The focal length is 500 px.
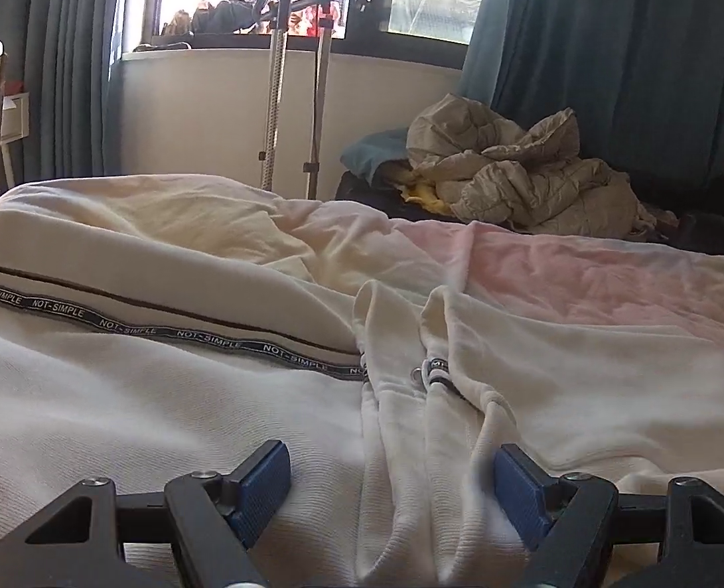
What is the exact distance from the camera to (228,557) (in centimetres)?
6.9

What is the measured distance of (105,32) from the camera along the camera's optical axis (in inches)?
52.13

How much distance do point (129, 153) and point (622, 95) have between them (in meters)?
1.801

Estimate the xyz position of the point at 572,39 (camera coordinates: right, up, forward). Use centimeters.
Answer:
(71.4, 90.8, 146.8)

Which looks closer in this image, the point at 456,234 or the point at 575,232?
the point at 456,234

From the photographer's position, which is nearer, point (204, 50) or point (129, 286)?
point (129, 286)

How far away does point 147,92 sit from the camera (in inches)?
59.85

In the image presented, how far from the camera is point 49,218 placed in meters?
0.297

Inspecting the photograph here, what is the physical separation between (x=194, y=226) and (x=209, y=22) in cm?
162.9

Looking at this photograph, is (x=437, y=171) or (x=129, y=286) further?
(x=437, y=171)

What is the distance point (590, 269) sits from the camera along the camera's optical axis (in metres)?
0.526

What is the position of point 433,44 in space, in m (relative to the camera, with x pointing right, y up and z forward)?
(0.239, 0.895, 1.605)

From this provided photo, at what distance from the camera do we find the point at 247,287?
30.2 centimetres

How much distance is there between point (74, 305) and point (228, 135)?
1467 millimetres

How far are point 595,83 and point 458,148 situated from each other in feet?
2.306

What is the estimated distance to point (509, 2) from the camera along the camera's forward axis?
1.359 metres

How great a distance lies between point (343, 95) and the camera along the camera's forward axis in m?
1.610

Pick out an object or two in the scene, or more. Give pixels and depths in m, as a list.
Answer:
- bed [629,289]: 0.512 m
- steamer stand [281,70]: 1.228 m
- grey quilt [523,176]: 1.197 m
